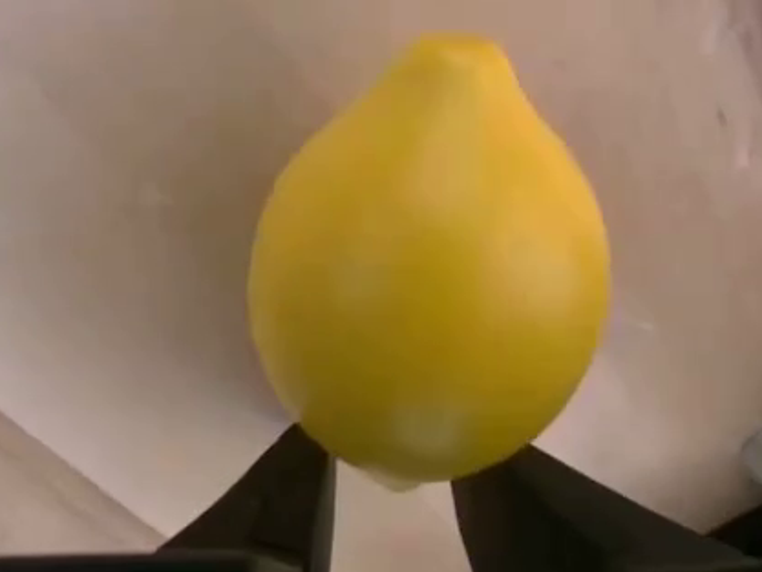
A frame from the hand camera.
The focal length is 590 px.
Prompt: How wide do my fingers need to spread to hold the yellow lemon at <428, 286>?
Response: 4.4 cm

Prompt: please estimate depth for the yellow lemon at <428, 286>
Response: 6.1 cm

